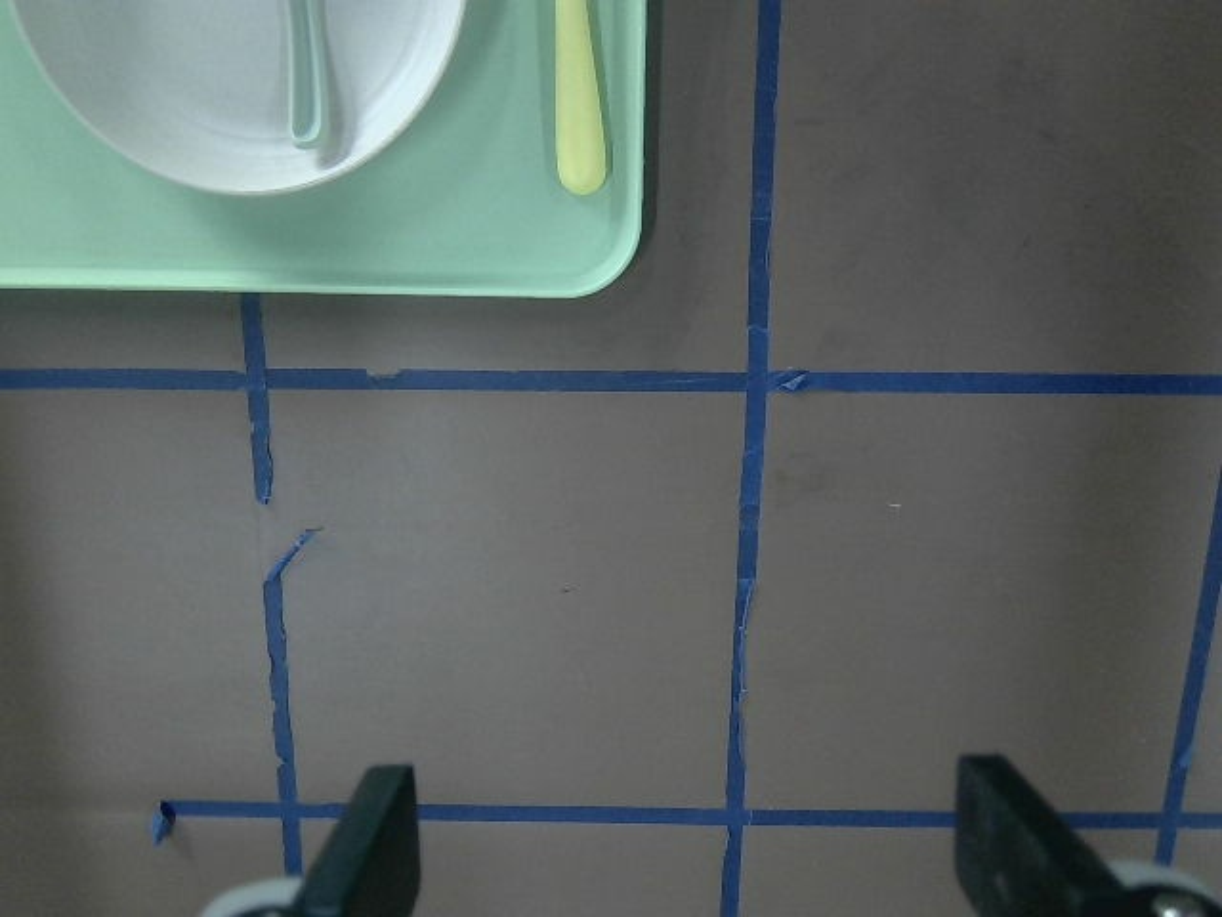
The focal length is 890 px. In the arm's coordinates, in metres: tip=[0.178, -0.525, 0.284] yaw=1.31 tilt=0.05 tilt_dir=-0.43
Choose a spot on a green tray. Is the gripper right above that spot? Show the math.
Green tray: at (461, 211)
Spot straight below the gripper: (648, 488)
Gap right in the image ≈ -0.086 m
Gap up in the image ≈ 0.135 m
Image right, in the arm's axes = (cos(yaw), sin(yaw)) = (cos(1.31), sin(1.31)) = (0.258, 0.966)
Image up, in the arm's axes = (-sin(yaw), cos(yaw)) = (-0.966, 0.258)
Move = gap right * image right + gap up * image up = -0.086 * (0.258, 0.966) + 0.135 * (-0.966, 0.258) = (-0.153, -0.048) m
New position = tip + move = (0.178, -0.525) + (-0.153, -0.048) = (0.025, -0.573) m
Length of the move = sqrt((-0.153)^2 + (-0.048)^2) = 0.160 m
Lined up (within 0.02 m)? 0.160 >= 0.02, so no
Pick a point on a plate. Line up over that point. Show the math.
Plate: at (180, 81)
Spot straight below the gripper: (648, 488)
Gap right in the image ≈ -0.208 m
Gap up in the image ≈ 0.195 m
Image right, in the arm's axes = (cos(yaw), sin(yaw)) = (cos(1.31), sin(1.31)) = (0.258, 0.966)
Image up, in the arm's axes = (-sin(yaw), cos(yaw)) = (-0.966, 0.258)
Move = gap right * image right + gap up * image up = -0.208 * (0.258, 0.966) + 0.195 * (-0.966, 0.258) = (-0.242, -0.151) m
New position = tip + move = (0.178, -0.525) + (-0.242, -0.151) = (-0.064, -0.676) m
Length of the move = sqrt((-0.242)^2 + (-0.151)^2) = 0.285 m
Lined up already (within 0.02 m)? 0.285 >= 0.02, so no
